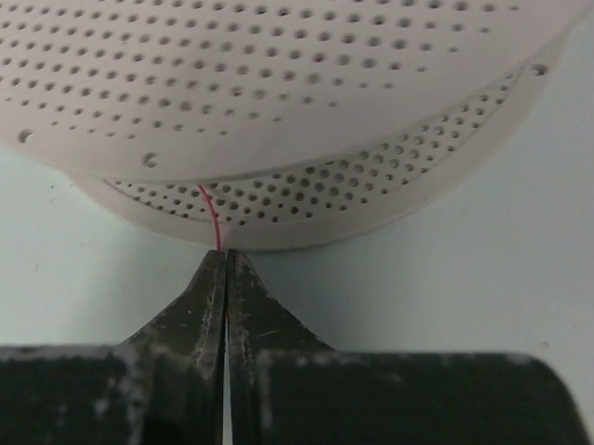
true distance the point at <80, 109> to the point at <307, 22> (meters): 0.05
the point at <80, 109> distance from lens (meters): 0.10
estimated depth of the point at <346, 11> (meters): 0.10
